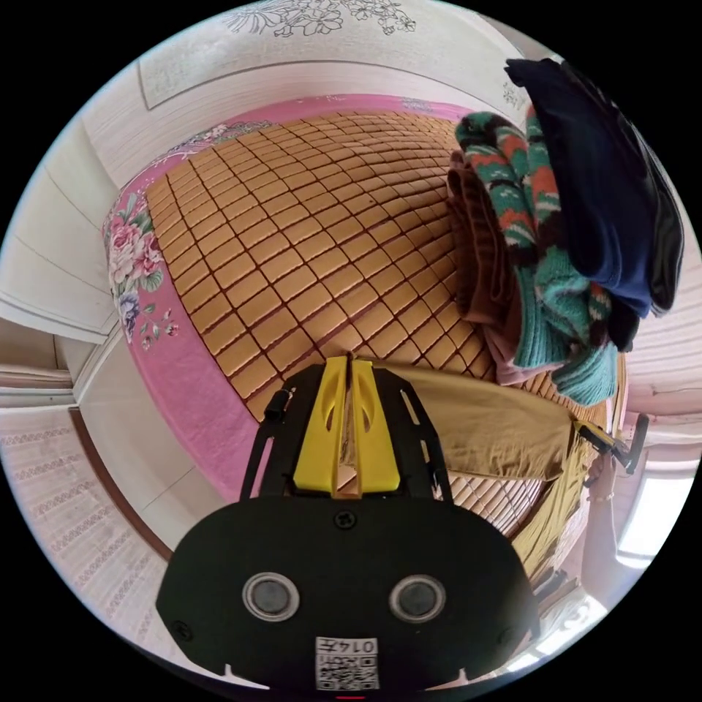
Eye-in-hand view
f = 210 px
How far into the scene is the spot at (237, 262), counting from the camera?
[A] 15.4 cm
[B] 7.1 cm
[A]
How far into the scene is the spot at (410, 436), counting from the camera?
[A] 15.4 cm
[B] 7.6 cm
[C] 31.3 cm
[B]
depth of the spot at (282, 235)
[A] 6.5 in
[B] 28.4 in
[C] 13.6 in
[A]
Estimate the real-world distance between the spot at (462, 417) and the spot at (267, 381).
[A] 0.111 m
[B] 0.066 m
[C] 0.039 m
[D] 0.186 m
[D]
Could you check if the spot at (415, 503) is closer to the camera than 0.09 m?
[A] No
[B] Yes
[B]
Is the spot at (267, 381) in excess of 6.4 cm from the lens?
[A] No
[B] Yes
[B]
